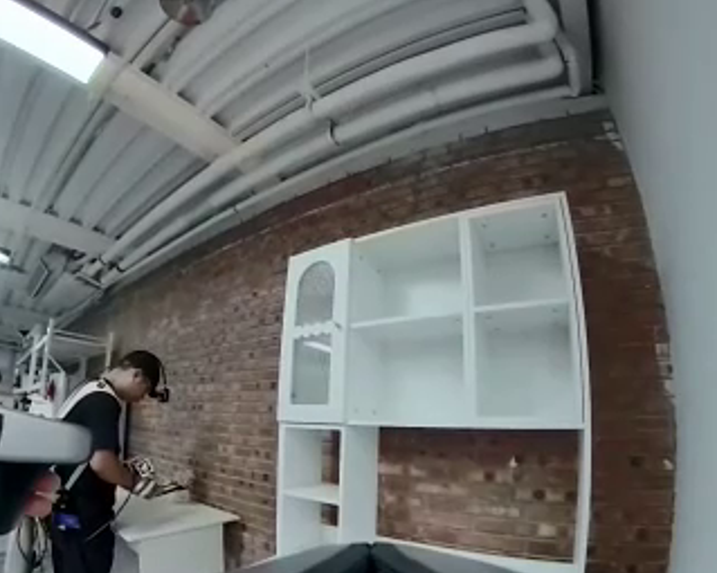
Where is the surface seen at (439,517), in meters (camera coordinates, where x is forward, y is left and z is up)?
(0.994, -0.290, -0.815)

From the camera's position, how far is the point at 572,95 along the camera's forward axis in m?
1.188

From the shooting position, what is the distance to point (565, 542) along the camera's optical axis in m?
0.753

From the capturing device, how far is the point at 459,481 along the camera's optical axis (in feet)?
3.324

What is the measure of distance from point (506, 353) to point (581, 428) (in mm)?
390

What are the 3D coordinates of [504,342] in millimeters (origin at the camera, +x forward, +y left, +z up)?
(1044, -480, -170)

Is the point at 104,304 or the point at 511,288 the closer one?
the point at 511,288

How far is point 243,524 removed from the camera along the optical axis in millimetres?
1438

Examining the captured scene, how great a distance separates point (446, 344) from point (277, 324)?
95.5 cm

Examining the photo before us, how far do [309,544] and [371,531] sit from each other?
27.0cm

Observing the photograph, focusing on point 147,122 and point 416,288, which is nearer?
point 416,288

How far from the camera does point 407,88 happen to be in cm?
137.2

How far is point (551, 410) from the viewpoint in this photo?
889mm

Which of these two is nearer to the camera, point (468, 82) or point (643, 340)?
point (643, 340)

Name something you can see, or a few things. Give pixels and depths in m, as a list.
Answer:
- brick wall (477, 477): 0.989 m

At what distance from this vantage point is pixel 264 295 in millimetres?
1902

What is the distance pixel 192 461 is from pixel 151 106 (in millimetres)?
2024

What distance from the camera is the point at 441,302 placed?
1.223m
